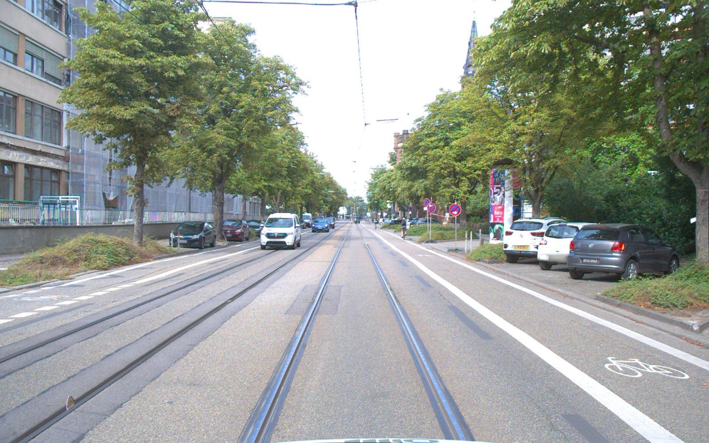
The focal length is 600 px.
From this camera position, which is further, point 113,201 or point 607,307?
point 113,201

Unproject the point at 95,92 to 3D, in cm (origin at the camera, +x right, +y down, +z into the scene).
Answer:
(-1111, -500, 2498)

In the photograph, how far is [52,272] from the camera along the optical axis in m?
16.7

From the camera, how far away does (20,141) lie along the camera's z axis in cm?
3859

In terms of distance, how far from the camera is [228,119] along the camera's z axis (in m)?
38.5

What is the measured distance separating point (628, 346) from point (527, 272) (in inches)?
424

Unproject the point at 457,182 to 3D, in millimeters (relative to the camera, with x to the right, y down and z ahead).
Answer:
(7466, -2593, 45823)

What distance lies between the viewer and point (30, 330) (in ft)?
26.3

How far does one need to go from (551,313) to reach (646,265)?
6.78m

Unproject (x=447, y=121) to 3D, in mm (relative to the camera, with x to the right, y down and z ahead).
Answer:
(6193, -6524, 42189)

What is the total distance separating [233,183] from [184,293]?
113 ft

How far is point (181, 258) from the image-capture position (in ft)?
75.0

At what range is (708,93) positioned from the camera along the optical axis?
12728 mm

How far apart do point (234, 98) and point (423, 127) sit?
16.0 metres

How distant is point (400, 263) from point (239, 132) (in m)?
20.4

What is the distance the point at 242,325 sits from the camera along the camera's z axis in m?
8.47

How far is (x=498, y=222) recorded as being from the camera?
96.4 ft

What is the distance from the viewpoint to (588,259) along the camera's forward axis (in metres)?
15.6

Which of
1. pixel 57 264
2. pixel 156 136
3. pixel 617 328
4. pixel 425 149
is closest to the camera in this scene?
pixel 617 328

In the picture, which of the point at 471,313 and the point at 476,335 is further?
the point at 471,313

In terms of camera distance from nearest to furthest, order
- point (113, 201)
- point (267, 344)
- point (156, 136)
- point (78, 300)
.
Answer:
point (267, 344), point (78, 300), point (156, 136), point (113, 201)

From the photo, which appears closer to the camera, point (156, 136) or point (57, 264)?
point (57, 264)

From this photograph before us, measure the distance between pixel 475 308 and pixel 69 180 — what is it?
137 ft
